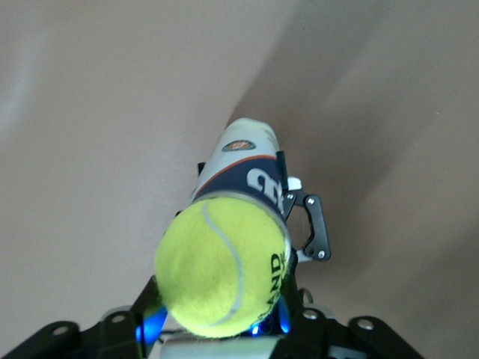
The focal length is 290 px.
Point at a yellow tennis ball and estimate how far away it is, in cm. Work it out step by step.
Position in the image: (220, 259)
Edges: (221, 197), (221, 336)
Apparent size = 336 - 197 = 139 px
Physical size ≈ 6.7 cm
Depth = focal length * physical size / apparent size = 290 * 6.7 / 139 = 14.0 cm
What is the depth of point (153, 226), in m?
0.43
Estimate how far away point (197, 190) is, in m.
0.19
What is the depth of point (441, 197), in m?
0.39
